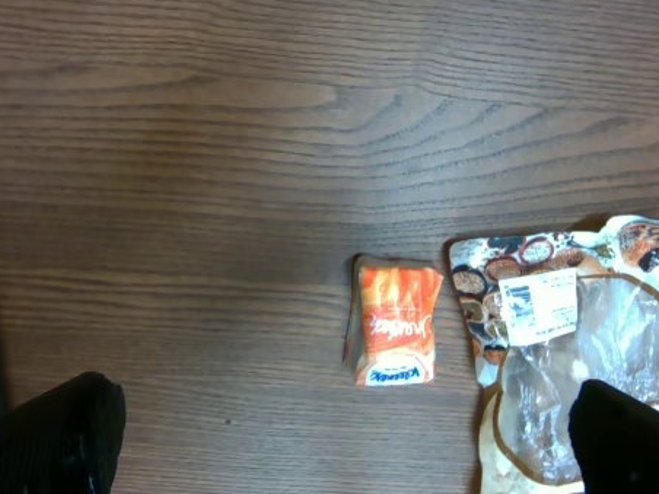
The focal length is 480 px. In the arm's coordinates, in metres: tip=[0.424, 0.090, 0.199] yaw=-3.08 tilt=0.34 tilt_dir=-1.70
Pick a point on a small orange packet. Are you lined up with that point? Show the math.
Small orange packet: at (394, 284)
Where the gripper would land: (319, 247)
Offset right in the image: about 0.044 m
Offset up in the image: about -0.018 m
Image right, in the arm's axes = (cos(yaw), sin(yaw)) = (cos(-3.08), sin(-3.08)) = (-0.998, -0.062)
Image up, in the arm's axes = (-sin(yaw), cos(yaw)) = (0.062, -0.998)
Move = offset right * image right + offset up * image up = 0.044 * (-0.998, -0.062) + (-0.018) * (0.062, -0.998) = (-0.045, 0.015) m
Target = tip + move = (0.424, 0.090) + (-0.045, 0.015) = (0.379, 0.105) m
Distance to move = sqrt((-0.045)^2 + 0.015^2) = 0.047 m
Lined up (within 0.02 m)? 0.047 >= 0.02, so no
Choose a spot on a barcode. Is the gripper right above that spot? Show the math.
Barcode: at (521, 296)
Where the gripper would land: (319, 247)
Offset right in the image: about 0.122 m
Offset up in the image: about -0.026 m
Image right, in the arm's axes = (cos(yaw), sin(yaw)) = (cos(-3.08), sin(-3.08)) = (-0.998, -0.062)
Image up, in the arm's axes = (-sin(yaw), cos(yaw)) = (0.062, -0.998)
Move = offset right * image right + offset up * image up = 0.122 * (-0.998, -0.062) + (-0.026) * (0.062, -0.998) = (-0.123, 0.018) m
Target = tip + move = (0.424, 0.090) + (-0.123, 0.018) = (0.301, 0.108) m
Distance to move = sqrt((-0.123)^2 + 0.018^2) = 0.124 m
Lined up (within 0.02 m)? 0.124 >= 0.02, so no
